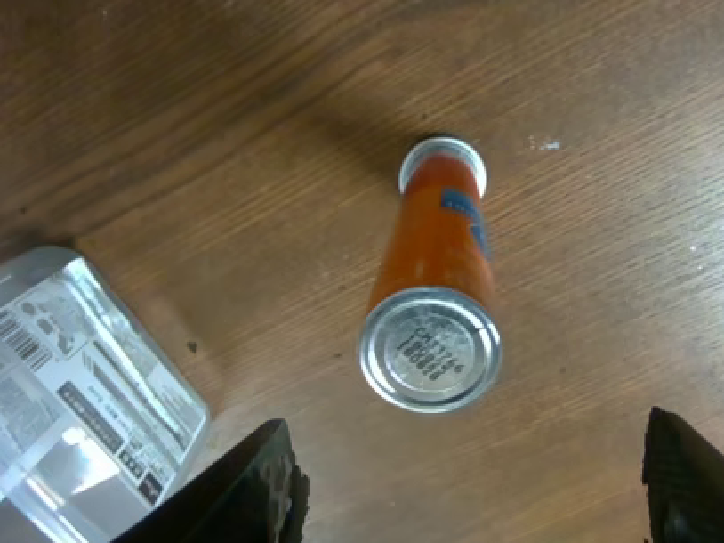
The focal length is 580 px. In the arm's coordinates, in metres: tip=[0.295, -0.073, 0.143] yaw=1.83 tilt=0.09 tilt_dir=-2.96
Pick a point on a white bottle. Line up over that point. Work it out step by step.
White bottle: at (43, 408)
Going straight down, the gripper lands at: (445, 391)
Gap right in the picture ≈ -0.133 m
Gap up in the picture ≈ -0.052 m
Picture right, in the arm's axes = (cos(yaw), sin(yaw)) = (cos(1.83), sin(1.83)) = (-0.256, 0.967)
Picture up, in the arm's axes = (-sin(yaw), cos(yaw)) = (-0.967, -0.256)
Move = gap right × picture right + gap up × picture up = -0.133 × (-0.256, 0.967) + (-0.052) × (-0.967, -0.256) = (0.084, -0.115) m
Goal = tip + move = (0.295, -0.073) + (0.084, -0.115) = (0.379, -0.188) m
Distance to move = √(0.084² + (-0.115)²) = 0.142 m
Lined up to begin with (within 0.02 m)? 0.142 ≥ 0.02, so no
